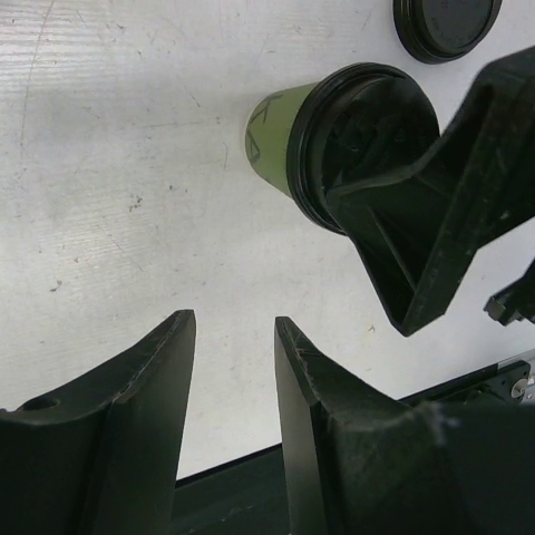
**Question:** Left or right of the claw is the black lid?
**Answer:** Right.

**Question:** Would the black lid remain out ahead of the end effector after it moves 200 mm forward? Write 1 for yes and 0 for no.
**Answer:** 1

